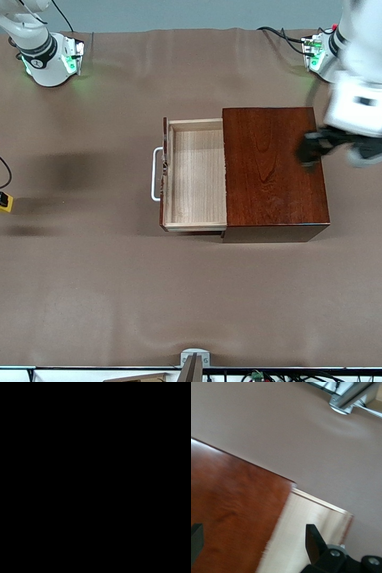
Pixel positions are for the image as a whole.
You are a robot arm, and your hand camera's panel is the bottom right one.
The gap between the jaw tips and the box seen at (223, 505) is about 0.230 metres.
